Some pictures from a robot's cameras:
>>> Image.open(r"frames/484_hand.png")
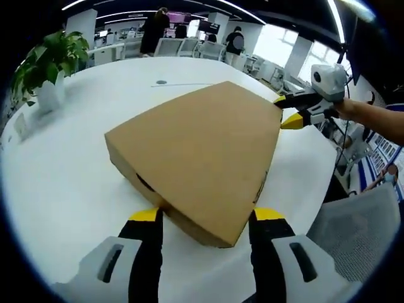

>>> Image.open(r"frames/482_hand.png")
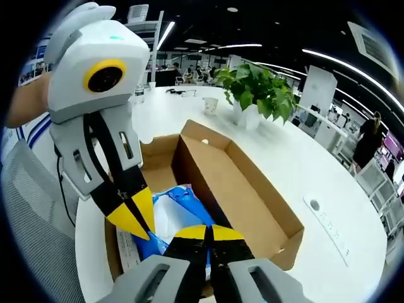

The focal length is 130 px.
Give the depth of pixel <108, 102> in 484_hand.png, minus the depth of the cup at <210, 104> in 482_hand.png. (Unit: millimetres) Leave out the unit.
-338

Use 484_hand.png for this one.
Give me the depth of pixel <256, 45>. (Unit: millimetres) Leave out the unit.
4011

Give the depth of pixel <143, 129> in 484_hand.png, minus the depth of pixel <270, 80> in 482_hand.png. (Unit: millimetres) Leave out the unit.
-282

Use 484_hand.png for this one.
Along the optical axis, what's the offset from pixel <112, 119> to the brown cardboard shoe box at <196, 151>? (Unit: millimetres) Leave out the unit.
-131

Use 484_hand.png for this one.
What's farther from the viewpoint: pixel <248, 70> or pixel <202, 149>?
pixel <248, 70>

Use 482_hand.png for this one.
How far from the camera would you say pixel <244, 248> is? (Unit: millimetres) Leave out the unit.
67

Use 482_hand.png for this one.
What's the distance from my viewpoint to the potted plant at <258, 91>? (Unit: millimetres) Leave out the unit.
428

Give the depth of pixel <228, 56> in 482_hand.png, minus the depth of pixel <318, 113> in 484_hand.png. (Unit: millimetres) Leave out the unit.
4501

